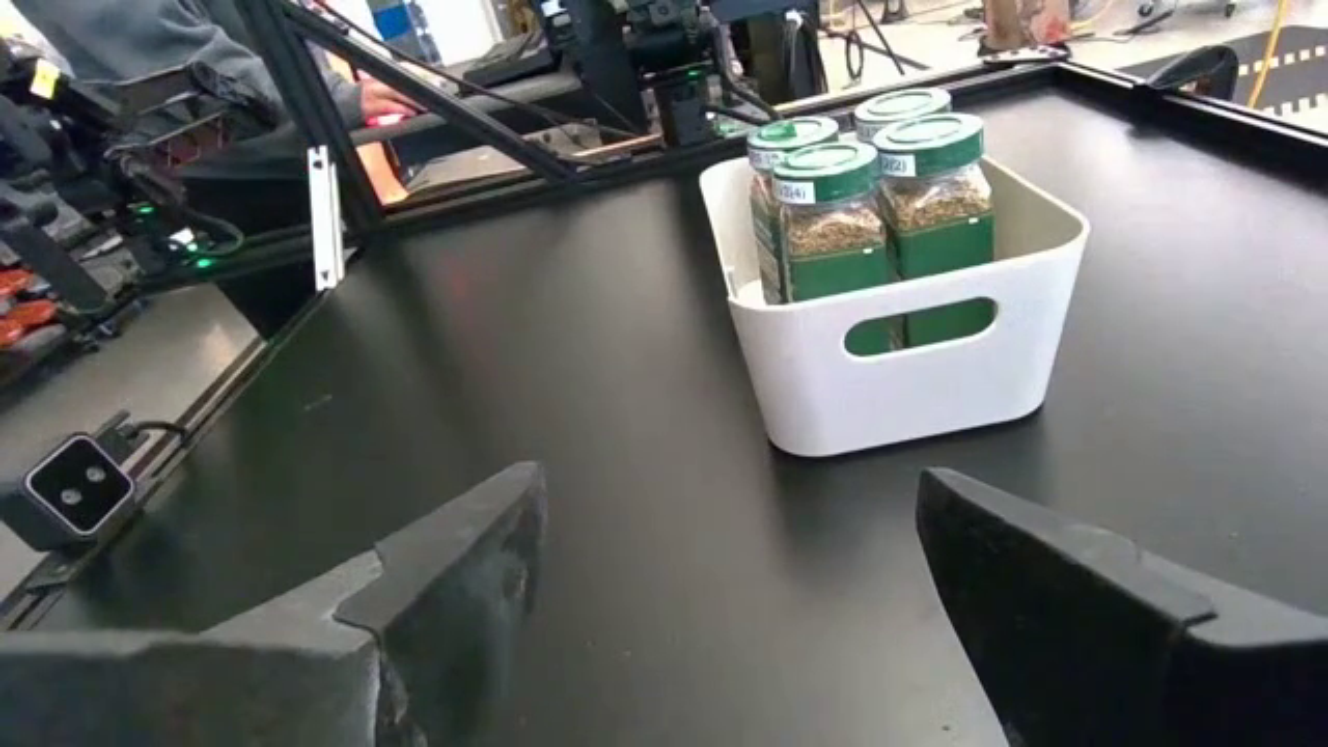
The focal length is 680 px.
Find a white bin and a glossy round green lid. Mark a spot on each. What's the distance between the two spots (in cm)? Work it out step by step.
White bin: pixel (845, 403), depth ≈ 28.2 cm
Glossy round green lid: pixel (928, 144), depth ≈ 27.3 cm
Difference across the image ≈ 11.1 cm
Depth difference = 28.2 - 27.3 = 0.9 cm
Total distance = √(difference across the image² + depth difference²) = √(11.1² + 0.9²) = 11.1 cm
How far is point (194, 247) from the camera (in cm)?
79.6
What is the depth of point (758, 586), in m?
0.250
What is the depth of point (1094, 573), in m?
0.068
